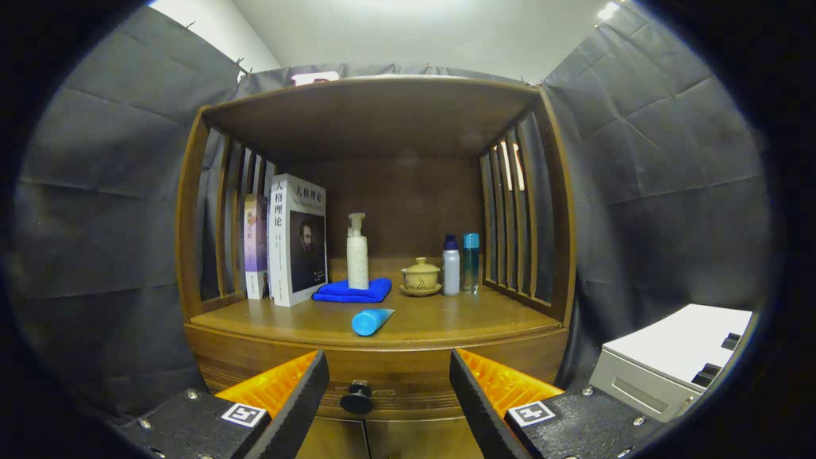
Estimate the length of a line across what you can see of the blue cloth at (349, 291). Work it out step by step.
True size: about 15.6 cm
Edge pixels: (313, 294), (391, 289)
Size in pixels = sqrt((391 - 313)^2 + (294 - 289)^2) = 78 px
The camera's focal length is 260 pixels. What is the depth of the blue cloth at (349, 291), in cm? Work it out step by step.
Distance = focal length * true size / size in pixels = 260 * 15.6 / 78 = 52.0 cm
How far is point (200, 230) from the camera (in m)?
0.824
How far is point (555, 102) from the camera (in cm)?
111.9
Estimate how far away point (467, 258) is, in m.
0.539
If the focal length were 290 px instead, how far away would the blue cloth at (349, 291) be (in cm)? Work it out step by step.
Distance = focal length * true size / size in pixels = 290 * 15.6 / 78 = 58.0 cm
